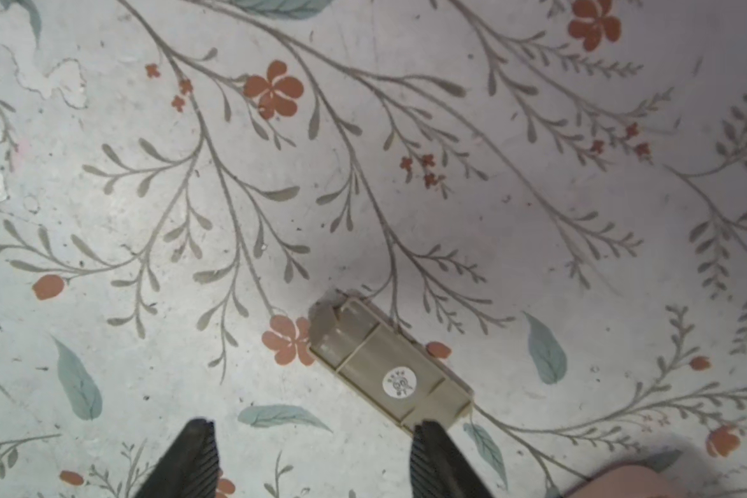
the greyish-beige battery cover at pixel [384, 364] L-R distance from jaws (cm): right by 2.4
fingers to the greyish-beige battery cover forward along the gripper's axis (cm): 3.9
